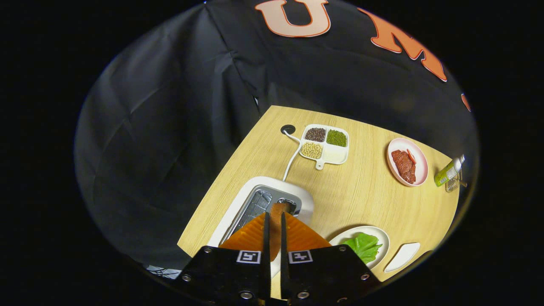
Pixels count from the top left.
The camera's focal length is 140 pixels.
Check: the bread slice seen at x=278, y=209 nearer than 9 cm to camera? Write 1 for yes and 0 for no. 0
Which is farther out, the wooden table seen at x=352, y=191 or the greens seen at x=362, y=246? the wooden table
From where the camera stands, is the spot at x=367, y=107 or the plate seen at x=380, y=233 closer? the plate seen at x=380, y=233
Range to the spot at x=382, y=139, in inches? 16.0 in
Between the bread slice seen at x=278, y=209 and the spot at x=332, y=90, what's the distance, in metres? 0.618 m
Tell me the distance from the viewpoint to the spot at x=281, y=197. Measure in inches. 7.8 in
